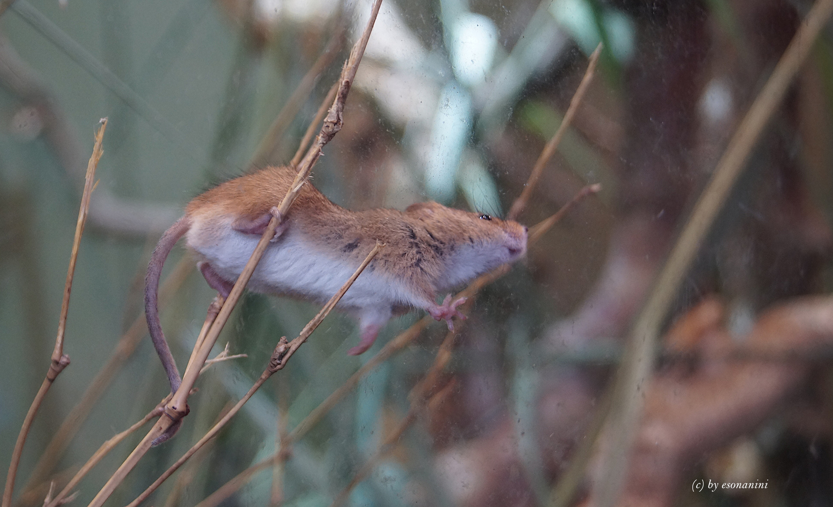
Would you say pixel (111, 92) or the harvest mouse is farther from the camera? pixel (111, 92)
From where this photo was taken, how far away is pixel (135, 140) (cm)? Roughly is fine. 14 cm
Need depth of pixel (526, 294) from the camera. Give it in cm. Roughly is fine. 14 cm
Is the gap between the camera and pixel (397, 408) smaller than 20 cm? yep
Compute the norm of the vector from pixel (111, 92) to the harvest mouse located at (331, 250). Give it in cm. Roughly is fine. 7 cm
